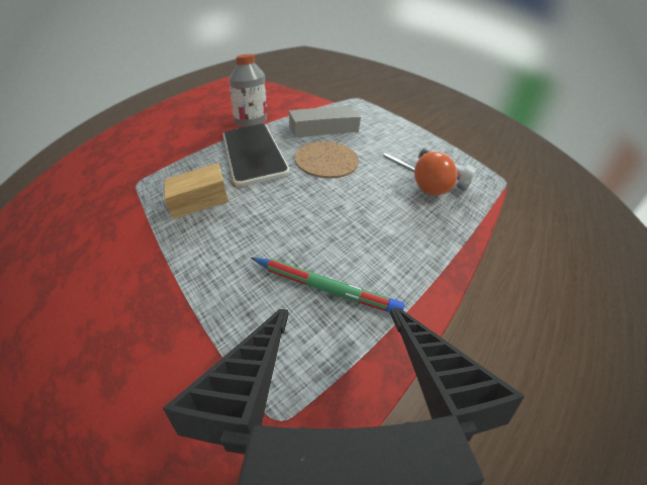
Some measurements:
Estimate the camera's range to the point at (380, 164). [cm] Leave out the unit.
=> 35.9
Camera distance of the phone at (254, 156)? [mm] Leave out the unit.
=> 340
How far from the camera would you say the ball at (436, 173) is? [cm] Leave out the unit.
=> 28.3
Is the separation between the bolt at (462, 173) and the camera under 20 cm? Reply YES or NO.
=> NO
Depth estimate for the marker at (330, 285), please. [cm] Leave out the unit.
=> 22.1
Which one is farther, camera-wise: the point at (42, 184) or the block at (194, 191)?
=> point at (42, 184)
